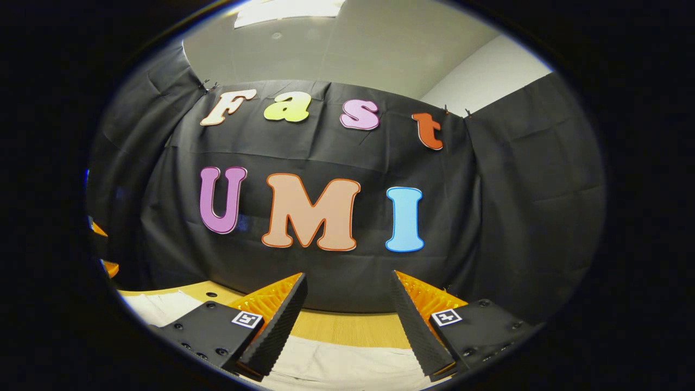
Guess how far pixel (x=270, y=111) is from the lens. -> Close to 69.3 cm.
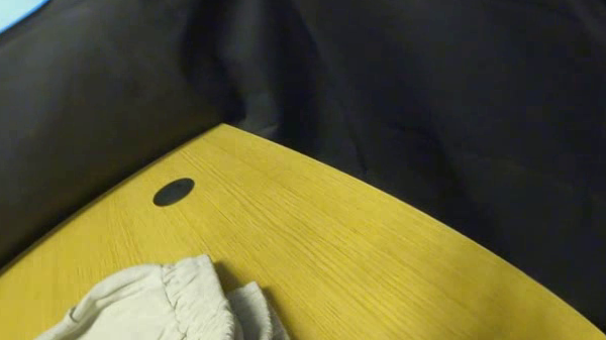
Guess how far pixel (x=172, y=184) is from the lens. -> Close to 38.6 cm.
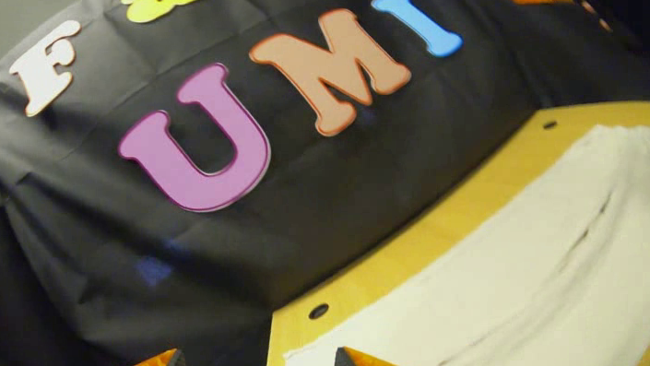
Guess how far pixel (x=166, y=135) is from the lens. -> Close to 55.3 cm.
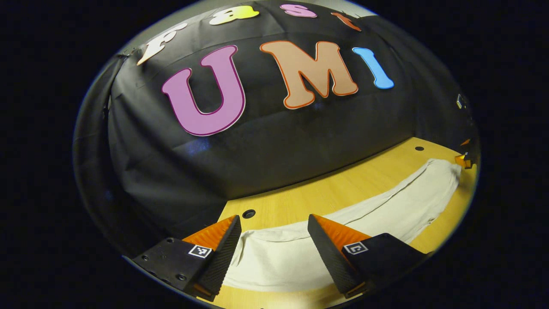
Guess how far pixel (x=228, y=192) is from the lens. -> Close to 53.1 cm.
